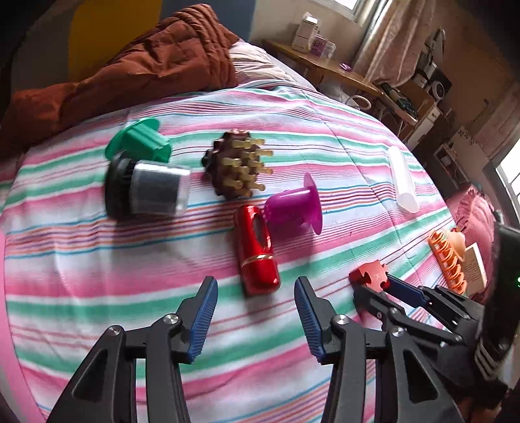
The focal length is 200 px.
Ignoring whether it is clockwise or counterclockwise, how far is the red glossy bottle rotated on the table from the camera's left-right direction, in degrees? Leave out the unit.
80
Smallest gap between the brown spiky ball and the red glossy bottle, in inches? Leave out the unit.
0.5
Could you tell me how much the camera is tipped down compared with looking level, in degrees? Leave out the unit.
53
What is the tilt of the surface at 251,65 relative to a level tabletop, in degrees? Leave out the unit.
14
